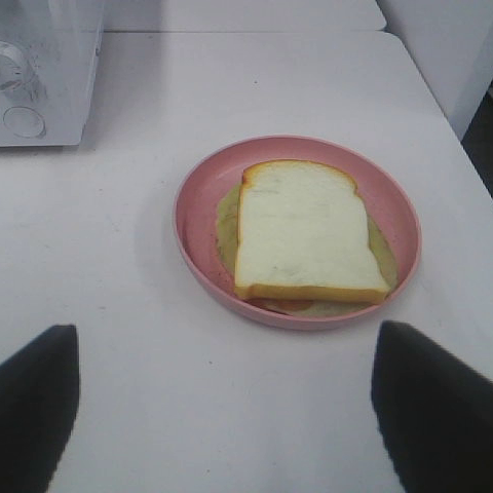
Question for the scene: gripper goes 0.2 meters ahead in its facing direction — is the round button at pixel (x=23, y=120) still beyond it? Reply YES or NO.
YES
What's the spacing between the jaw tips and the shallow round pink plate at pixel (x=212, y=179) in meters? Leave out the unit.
0.373
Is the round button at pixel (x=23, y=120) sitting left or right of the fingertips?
left
